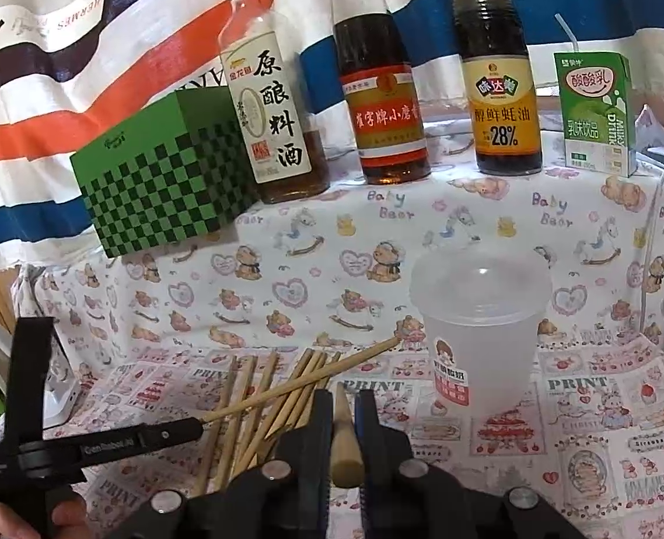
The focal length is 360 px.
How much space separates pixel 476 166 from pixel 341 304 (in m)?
0.184

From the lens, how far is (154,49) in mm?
321

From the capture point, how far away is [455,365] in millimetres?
215

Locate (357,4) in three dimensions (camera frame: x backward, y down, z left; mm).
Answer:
(-245, -230, -19)

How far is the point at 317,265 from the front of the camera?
1.061 ft

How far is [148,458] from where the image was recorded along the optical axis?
25.0 centimetres

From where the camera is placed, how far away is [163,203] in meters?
0.305

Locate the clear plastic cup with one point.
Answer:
(479, 333)

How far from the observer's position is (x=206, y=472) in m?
0.229

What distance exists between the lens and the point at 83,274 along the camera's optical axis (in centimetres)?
41.6

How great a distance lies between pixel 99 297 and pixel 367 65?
1.463ft

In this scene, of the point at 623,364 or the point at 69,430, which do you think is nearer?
the point at 623,364

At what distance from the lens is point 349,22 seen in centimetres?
25.1

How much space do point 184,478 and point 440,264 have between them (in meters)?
0.259

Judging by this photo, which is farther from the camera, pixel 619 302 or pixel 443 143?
pixel 443 143

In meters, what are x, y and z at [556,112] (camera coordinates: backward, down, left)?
(-0.311, -0.182, -0.243)

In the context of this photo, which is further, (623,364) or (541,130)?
(541,130)

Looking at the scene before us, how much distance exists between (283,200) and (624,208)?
30.7 cm
